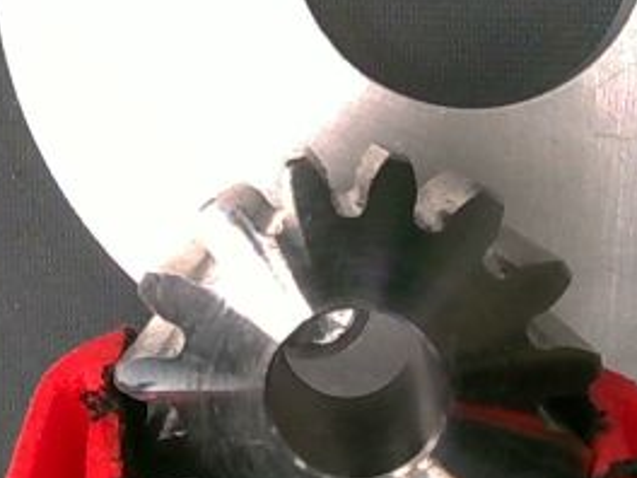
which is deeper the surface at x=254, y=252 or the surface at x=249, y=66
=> the surface at x=249, y=66
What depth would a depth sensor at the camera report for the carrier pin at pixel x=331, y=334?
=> 9.1 cm
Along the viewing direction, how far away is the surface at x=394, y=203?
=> 8.4 cm
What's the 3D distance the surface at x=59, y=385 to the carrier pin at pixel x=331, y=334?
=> 2.6 cm
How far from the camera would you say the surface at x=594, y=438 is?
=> 8.4 cm
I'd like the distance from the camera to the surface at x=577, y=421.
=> 8.7 cm
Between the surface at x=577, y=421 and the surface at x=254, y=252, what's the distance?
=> 3.2 cm
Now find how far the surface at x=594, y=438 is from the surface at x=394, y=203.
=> 2.6 cm
